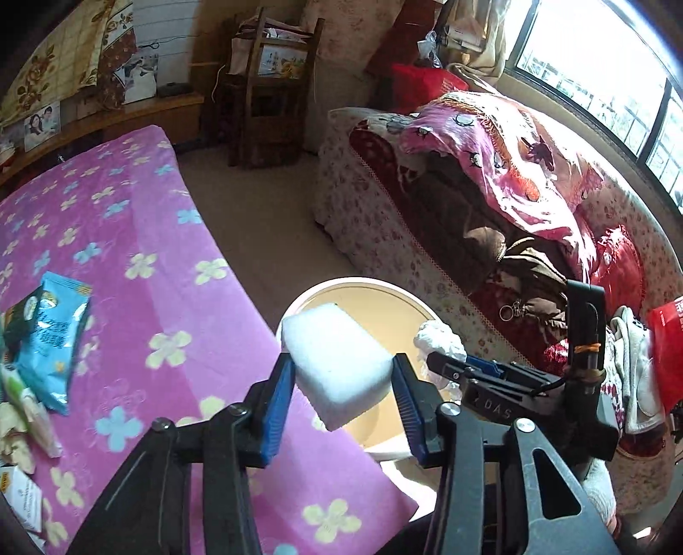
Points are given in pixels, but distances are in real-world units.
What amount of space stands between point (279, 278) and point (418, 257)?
440 millimetres

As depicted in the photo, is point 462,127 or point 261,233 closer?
point 462,127

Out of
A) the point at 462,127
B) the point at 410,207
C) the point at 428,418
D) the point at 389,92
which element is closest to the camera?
the point at 428,418

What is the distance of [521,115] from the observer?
24.01 inches

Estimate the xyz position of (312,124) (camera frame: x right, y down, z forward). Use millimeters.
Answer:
(-167, -1002, 1324)

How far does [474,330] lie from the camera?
583mm

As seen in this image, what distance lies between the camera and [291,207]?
3.605 ft

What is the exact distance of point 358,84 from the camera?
1167 mm

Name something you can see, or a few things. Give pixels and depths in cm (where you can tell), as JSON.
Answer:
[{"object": "tissue", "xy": [439, 341], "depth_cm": 22.5}, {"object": "white foam block", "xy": [337, 363]}, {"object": "blue packet", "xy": [56, 333]}, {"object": "round cream bin", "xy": [363, 294], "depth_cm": 41.5}, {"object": "pink flowered cloth", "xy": [127, 265], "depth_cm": 21.1}, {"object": "wooden chair", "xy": [273, 86], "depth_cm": 99.2}]

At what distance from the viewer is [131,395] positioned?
142 millimetres

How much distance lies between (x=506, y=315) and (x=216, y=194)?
1197mm

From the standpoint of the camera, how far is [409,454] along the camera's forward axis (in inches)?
9.86

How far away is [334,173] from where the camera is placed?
0.820 m

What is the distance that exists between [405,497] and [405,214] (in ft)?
1.946

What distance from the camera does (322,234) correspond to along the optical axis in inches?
40.55

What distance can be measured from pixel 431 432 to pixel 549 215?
2.233 ft

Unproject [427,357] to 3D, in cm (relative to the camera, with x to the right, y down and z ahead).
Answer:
(7.8, 5.8, 22.3)

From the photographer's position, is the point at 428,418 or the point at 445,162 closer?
the point at 428,418
